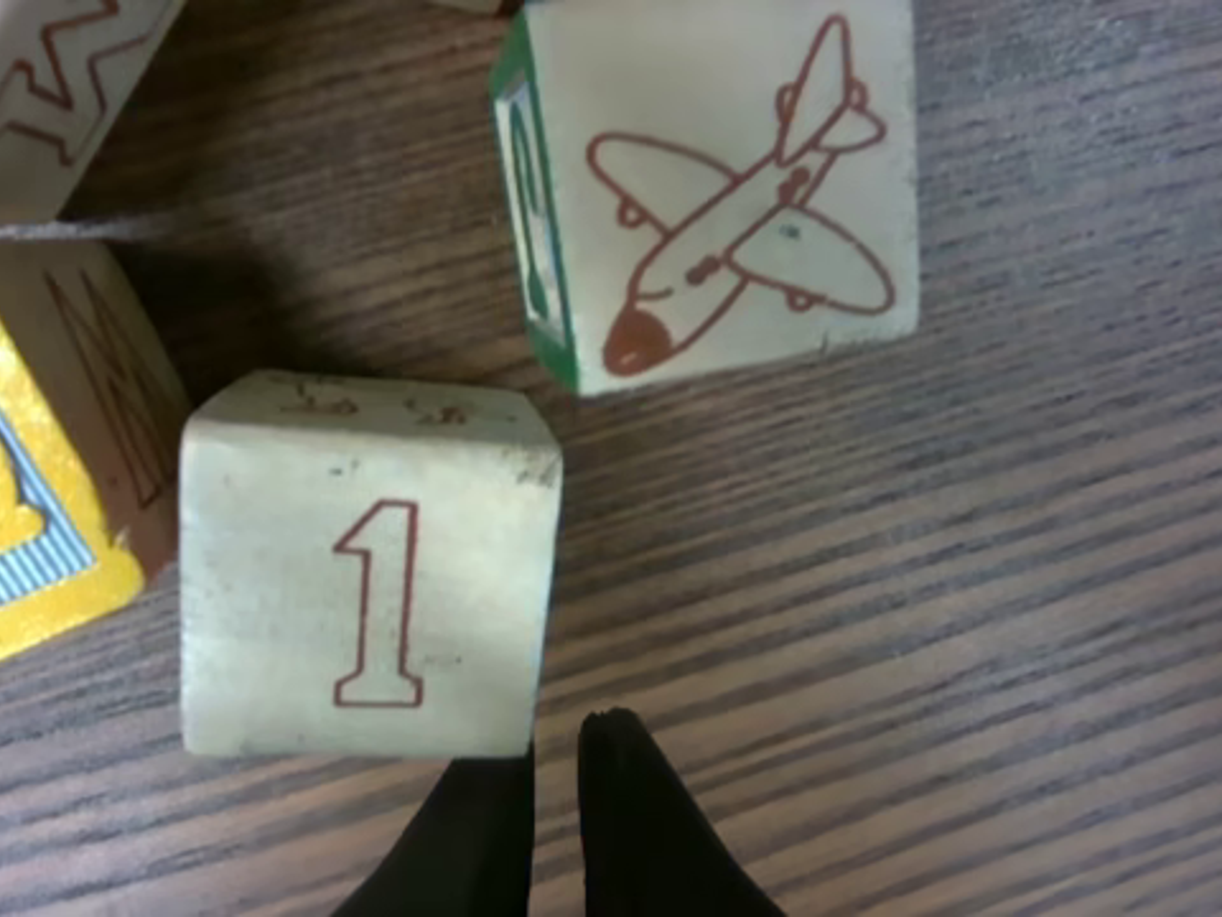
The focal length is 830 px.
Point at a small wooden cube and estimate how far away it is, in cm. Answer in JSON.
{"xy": [370, 487], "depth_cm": 6.5}
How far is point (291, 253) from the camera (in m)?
0.088
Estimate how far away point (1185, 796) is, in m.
0.134
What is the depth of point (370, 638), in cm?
6.9
